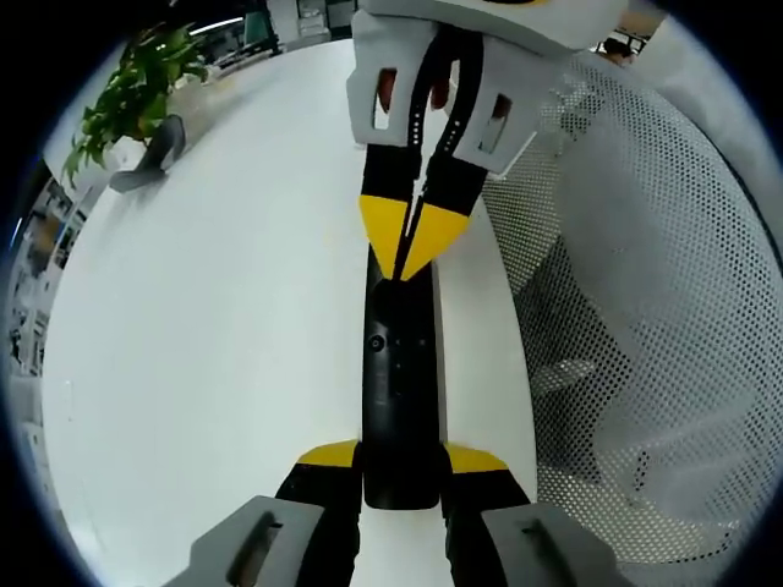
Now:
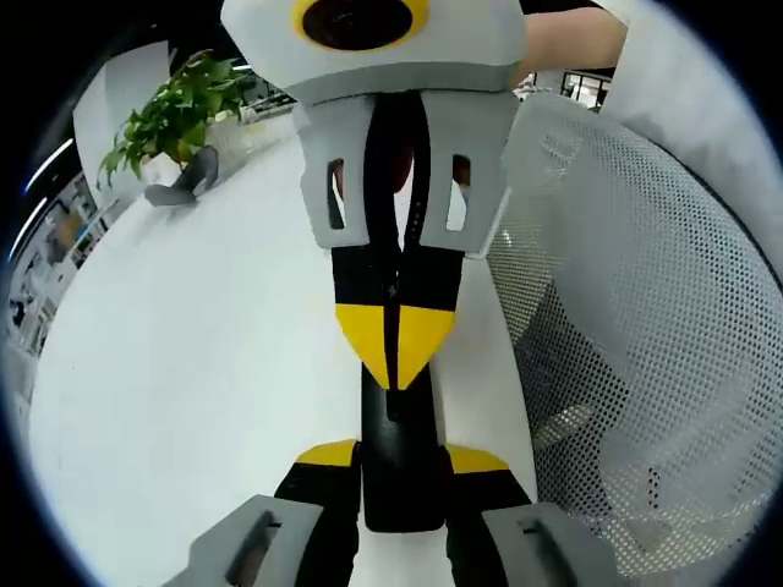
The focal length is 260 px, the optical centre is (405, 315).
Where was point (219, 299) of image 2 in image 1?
[201, 282]
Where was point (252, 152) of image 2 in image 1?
[221, 109]
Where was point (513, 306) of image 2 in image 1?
[515, 259]
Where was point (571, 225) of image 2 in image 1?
[582, 180]
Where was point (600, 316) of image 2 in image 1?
[608, 283]
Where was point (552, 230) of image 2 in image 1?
[560, 182]
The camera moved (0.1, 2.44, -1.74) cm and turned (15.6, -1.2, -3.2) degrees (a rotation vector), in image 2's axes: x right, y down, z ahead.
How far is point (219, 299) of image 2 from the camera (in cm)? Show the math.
Same point in image 1: (201, 282)
Lens distortion: too large to triangulate
Depth ~ 18.8 cm
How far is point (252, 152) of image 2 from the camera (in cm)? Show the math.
Same point in image 1: (221, 109)
Lens distortion: too large to triangulate
Depth ~ 46.5 cm
